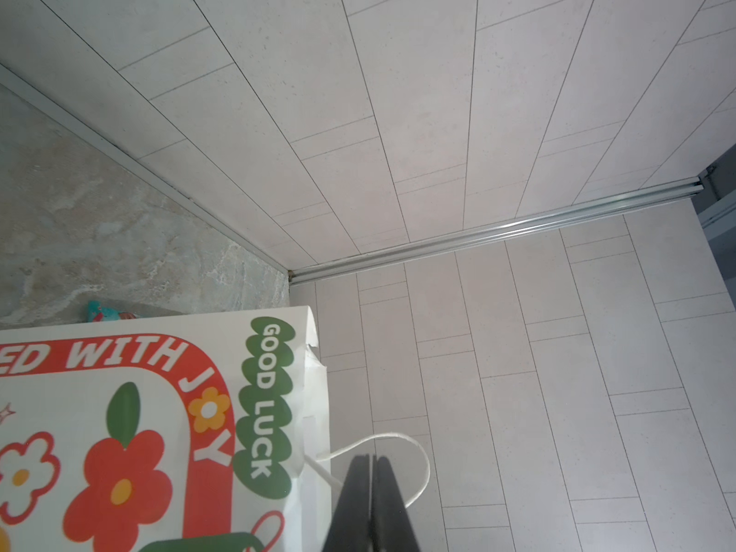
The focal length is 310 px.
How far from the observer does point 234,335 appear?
0.165 metres

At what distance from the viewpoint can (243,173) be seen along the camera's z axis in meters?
0.510

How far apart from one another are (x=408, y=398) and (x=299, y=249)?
0.426 metres

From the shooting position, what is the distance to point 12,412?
0.151 meters

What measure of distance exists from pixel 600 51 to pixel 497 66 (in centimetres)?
12.8

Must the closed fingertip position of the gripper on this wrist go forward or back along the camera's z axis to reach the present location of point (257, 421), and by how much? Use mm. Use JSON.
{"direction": "forward", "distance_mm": 49}

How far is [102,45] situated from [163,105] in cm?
7.1

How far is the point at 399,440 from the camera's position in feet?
2.262

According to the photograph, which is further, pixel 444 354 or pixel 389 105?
pixel 444 354

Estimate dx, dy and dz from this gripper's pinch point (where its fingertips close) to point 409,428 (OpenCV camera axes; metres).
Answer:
(0.095, 0.273, 0.599)

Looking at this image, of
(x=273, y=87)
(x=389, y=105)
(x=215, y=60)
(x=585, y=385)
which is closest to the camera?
(x=215, y=60)

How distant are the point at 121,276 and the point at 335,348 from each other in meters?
0.508

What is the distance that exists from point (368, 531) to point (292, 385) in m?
0.097

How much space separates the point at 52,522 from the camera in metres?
0.127

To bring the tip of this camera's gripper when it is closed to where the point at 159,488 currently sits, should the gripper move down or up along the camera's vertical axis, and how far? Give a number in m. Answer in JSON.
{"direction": "down", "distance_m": 0.032}

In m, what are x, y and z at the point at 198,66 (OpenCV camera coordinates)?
(-0.190, -0.219, 0.356)

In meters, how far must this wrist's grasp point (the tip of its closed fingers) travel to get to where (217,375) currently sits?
0.096

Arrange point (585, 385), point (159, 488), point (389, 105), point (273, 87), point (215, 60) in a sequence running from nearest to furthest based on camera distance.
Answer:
point (159, 488) < point (215, 60) < point (273, 87) < point (389, 105) < point (585, 385)

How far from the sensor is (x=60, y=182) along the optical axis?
0.331m

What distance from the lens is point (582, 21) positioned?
368mm

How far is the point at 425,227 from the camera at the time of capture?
0.745 meters

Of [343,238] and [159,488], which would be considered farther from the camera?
[343,238]

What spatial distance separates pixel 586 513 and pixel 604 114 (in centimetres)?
66.3

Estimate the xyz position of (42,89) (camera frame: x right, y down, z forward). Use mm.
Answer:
(-353, -190, 342)

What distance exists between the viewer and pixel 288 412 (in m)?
0.141

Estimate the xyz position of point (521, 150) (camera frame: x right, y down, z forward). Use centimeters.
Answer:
(26.5, -20.0, 54.4)
